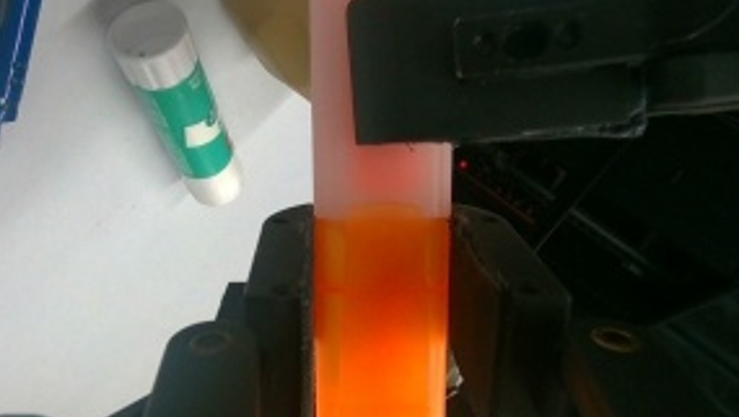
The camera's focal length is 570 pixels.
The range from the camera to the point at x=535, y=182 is 2.10 m.
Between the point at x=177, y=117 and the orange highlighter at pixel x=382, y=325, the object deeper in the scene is the point at x=177, y=117.
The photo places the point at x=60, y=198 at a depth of 0.20 m.
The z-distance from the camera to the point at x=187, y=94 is 0.18 m.
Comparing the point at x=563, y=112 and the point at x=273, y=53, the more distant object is the point at x=273, y=53.
